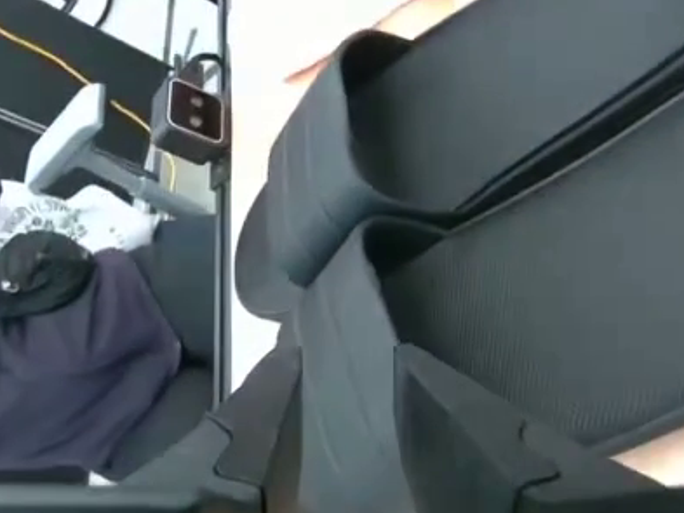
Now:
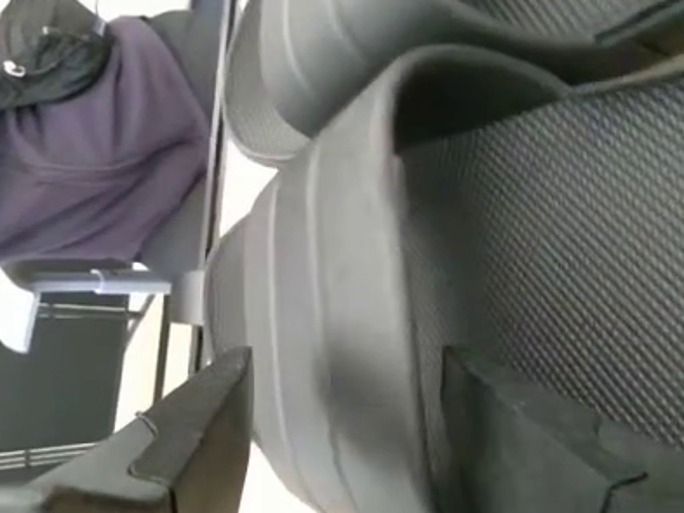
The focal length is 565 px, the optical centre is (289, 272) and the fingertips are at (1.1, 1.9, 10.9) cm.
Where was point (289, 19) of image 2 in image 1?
[289, 217]
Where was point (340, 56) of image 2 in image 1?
[325, 231]
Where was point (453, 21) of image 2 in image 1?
[381, 204]
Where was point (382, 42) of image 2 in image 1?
[348, 218]
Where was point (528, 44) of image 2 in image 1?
[421, 213]
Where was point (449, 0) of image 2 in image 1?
[378, 194]
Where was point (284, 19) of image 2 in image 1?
[285, 218]
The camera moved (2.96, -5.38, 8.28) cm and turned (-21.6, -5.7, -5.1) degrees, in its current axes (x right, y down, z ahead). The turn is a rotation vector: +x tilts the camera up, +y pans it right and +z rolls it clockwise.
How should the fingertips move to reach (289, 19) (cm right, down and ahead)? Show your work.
Match in image 1: (289, 217)
Lens distortion: small
Without the rotation = (289, 217) rotated by (21.6, 5.7, 5.1) degrees = (365, -16)
Shift in x = 365 - 289 = 76 px
Pixels from centre = 365 - 289 = 76 px
Depth = (focal length * move right - pixels from centre * move ahead) / shift = (565 * 2.96 - 76 * 8.28) / 76 = (1672.4 - 629.28) / 76 = 1043.12 / 76 = 13.7 cm
Right of the camera = (x - centre x) * depth / focal length = (289 - 289) * 13.7 / 565 = 0.0 cm
Down from the camera = (y - centre y) * depth / focal length = (19 - 272) * 13.7 / 565 = -6.1 cm
From the fingertips = (right, down, depth) - fingertips = (0.0, -6.1, 13.7) - (1.1, 1.9, 10.9) = (-1.1, -8.0, 2.8) cm
Between the fingers? no
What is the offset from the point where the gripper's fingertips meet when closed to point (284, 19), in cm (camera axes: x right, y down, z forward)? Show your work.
Match in image 1: (285, 218)
Lens distortion: small
Without the rotation = (285, 218) rotated by (21.6, 5.7, 5.1) degrees = (361, -15)
Shift in x = 361 - 284 = 77 px
Pixels from centre = 361 - 289 = 72 px
Depth = (focal length * move right - pixels from centre * move ahead) / shift = (565 * 2.96 - 72 * 8.28) / 77 = (1672.4 - 596.16) / 77 = 1076.24 / 77 = 14.0 cm
Right of the camera = (x - centre x) * depth / focal length = (284 - 289) * 14.0 / 565 = -0.1 cm
Down from the camera = (y - centre y) * depth / focal length = (19 - 272) * 14.0 / 565 = -6.3 cm
From the fingertips = (right, down, depth) - fingertips = (-0.1, -6.3, 14.0) - (1.1, 1.9, 10.9) = (-1.2, -8.2, 3.1) cm
Between the fingers? no
